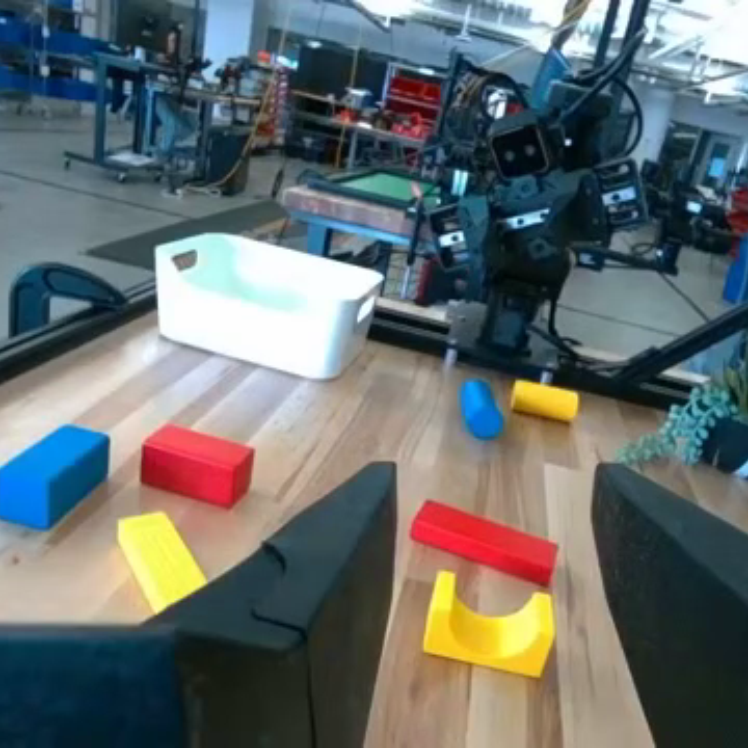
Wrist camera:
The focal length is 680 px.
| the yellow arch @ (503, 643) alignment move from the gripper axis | right 1.9 centimetres, down 18.8 centimetres |
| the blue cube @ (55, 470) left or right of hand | left |
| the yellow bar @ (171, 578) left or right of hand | left |
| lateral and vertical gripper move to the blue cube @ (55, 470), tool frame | left 22.1 centimetres, down 11.3 centimetres |
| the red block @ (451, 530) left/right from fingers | left 0.7 centimetres |
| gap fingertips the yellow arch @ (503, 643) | 26.1 centimetres |
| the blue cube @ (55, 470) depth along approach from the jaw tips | 22.5 centimetres |
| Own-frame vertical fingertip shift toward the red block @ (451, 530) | down |
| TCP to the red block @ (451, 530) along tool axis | 26.6 centimetres |
